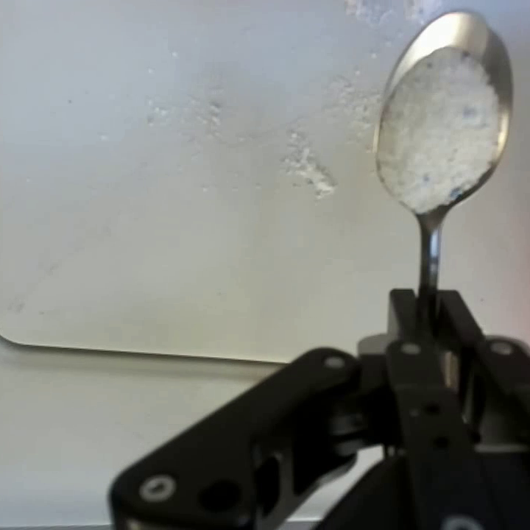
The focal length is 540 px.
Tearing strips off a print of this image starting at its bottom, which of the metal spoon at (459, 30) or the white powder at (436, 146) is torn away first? the white powder
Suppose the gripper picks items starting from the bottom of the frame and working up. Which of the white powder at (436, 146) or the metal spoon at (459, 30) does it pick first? the white powder
